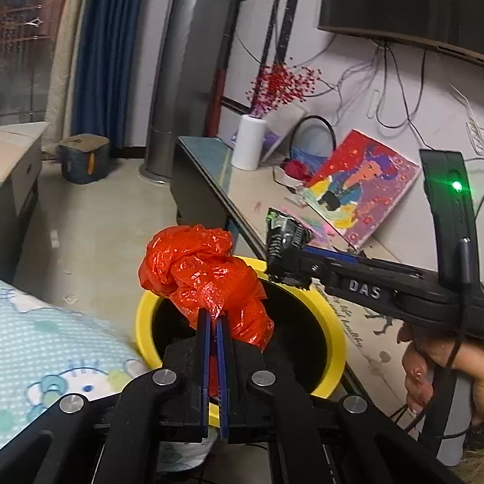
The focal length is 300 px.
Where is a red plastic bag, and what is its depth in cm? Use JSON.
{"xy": [189, 265], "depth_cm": 14.5}
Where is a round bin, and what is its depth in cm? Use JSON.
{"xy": [307, 341], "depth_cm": 41.3}
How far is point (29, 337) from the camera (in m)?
0.212
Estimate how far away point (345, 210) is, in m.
0.779
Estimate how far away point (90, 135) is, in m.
1.734
